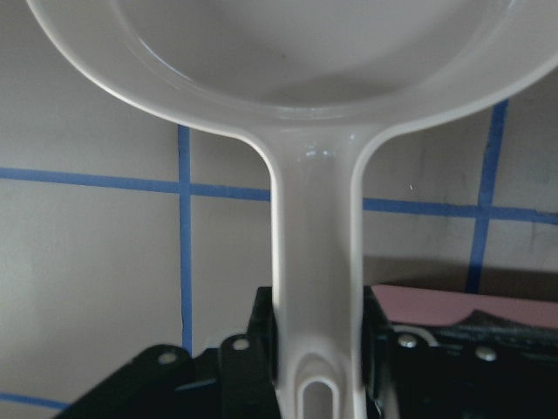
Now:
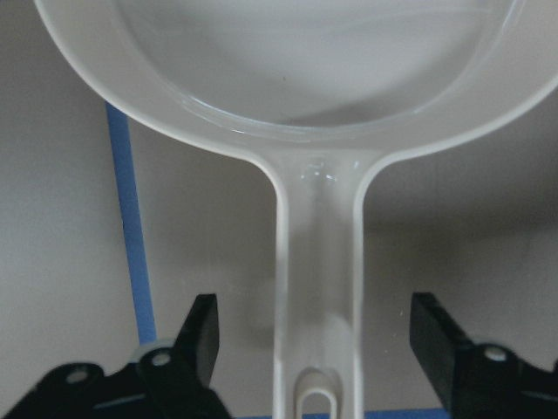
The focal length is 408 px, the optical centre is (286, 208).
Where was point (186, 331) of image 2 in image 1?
on the gripper
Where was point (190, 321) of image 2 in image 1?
on the gripper
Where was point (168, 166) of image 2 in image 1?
out of view
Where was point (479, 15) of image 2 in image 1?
out of view
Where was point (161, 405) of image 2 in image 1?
on the gripper
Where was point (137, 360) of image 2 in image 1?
on the gripper
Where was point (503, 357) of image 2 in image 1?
on the gripper
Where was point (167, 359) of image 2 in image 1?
on the gripper
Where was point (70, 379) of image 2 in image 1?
on the gripper
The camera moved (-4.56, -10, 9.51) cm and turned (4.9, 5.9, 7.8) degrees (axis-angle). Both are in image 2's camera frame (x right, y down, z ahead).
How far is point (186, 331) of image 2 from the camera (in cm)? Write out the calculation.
Same point in image 1: it moves with the camera, so can't triangulate
Depth ≈ 12.1 cm
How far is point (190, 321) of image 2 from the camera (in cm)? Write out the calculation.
Same point in image 1: it moves with the camera, so can't triangulate
Depth ≈ 12.8 cm
